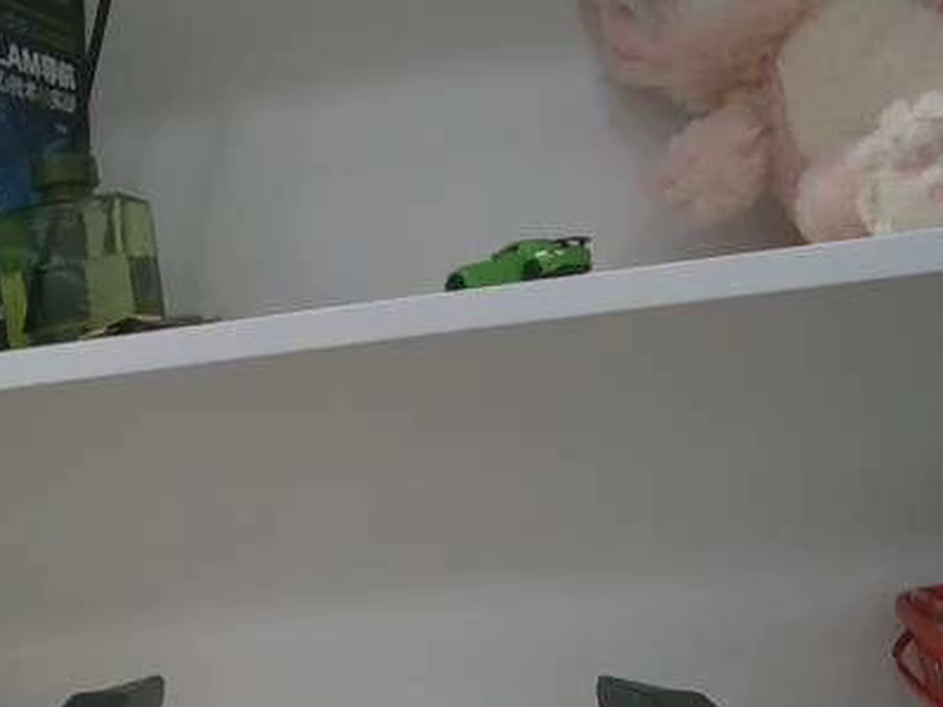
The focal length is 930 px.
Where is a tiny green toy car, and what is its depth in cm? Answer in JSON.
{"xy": [521, 261], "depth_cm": 47.6}
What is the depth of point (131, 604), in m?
0.725
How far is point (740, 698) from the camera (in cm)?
67.1
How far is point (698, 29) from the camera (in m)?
0.545
